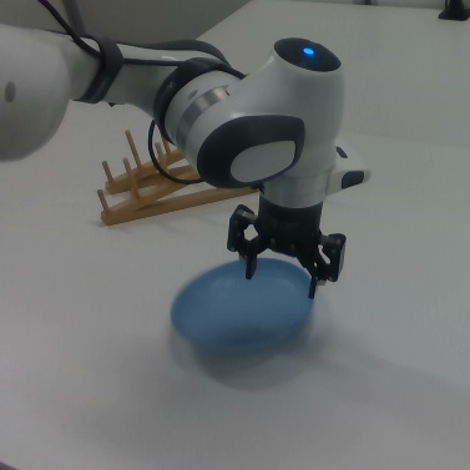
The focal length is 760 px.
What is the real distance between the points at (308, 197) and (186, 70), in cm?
19.0
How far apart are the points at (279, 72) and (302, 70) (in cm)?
2.2
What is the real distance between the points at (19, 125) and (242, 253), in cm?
42.3
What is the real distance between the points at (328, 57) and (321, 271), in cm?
29.8
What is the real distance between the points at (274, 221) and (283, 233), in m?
0.02
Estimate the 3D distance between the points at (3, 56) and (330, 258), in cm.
46.4
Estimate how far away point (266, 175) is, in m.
0.75
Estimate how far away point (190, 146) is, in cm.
72.0
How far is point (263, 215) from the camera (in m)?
0.87
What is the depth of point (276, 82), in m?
0.73
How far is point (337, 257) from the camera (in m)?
0.90
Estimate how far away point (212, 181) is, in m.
0.74
